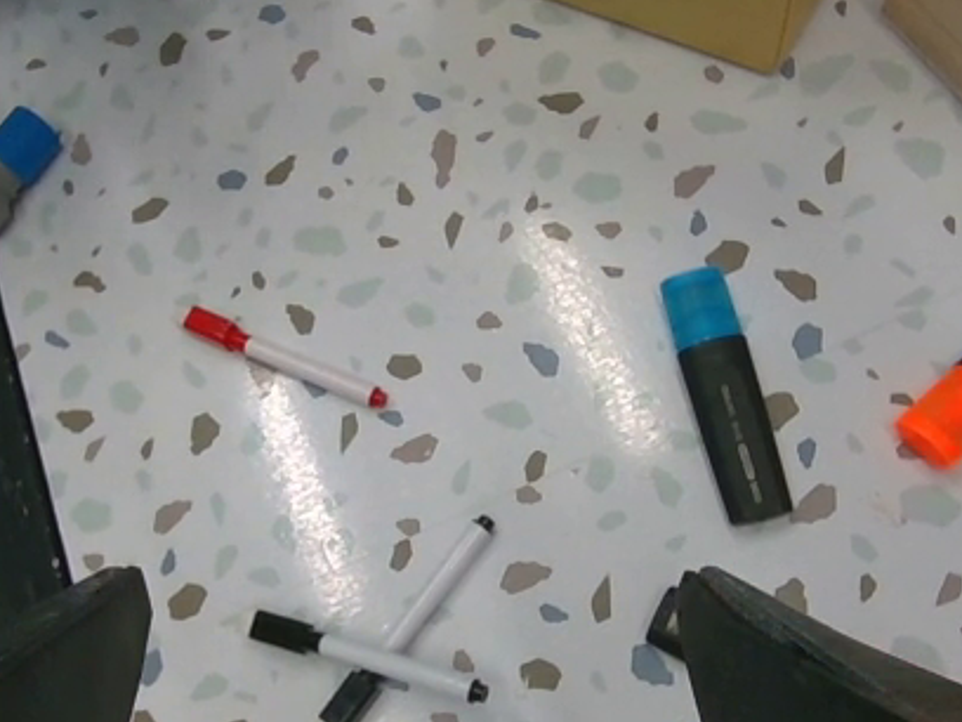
<question>Does a push to the right in the image carry the thin red-capped pen @ (281, 359) away from or toward the blue-capped black marker @ (725, 390)?</question>
<answer>toward</answer>
<question>To set a sponge in the opposite half of the image from the blue-capped black marker @ (725, 390), should the robot put it in the right or left half?</question>
<answer>left</answer>
